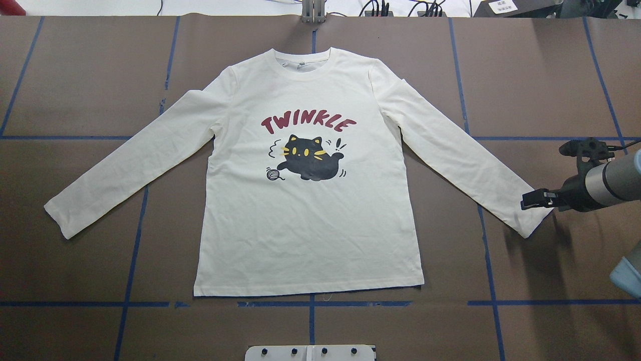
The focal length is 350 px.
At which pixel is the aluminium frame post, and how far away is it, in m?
(313, 11), 0.990 m
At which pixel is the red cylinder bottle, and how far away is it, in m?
(7, 7), 1.109 m
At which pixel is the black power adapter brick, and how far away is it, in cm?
(537, 8), 112.3 cm
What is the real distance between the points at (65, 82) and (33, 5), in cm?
48.7
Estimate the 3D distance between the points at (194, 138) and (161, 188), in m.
0.146
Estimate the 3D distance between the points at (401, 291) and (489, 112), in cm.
52.9
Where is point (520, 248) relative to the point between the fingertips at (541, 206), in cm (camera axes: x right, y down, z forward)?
-4.7, 9.8, 0.1
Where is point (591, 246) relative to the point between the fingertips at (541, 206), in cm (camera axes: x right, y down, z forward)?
12.4, 9.4, 0.9
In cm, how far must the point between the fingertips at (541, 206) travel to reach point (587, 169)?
17.6
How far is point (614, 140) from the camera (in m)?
0.906
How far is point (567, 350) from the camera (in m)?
0.734
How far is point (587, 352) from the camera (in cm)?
73.6
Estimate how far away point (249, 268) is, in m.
0.781
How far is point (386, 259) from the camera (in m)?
0.794
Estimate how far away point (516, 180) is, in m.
0.861
